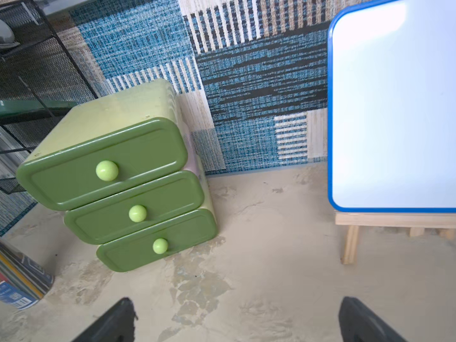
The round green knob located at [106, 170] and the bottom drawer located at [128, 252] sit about 16.5 cm from each other.
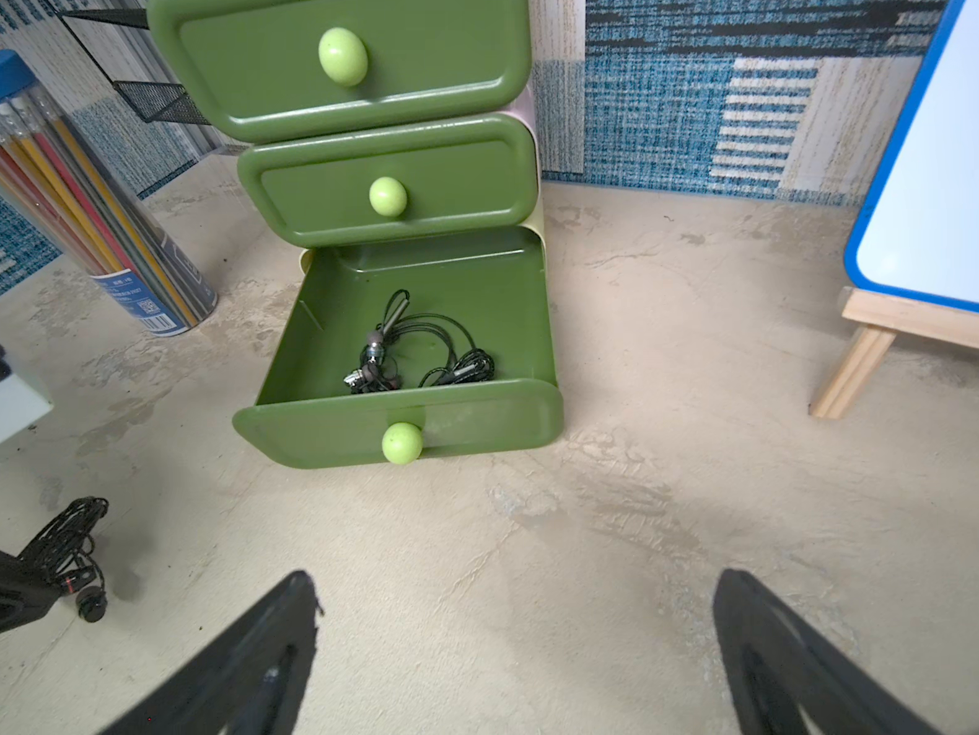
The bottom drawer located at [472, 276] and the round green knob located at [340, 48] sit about 20.4 cm from each other.
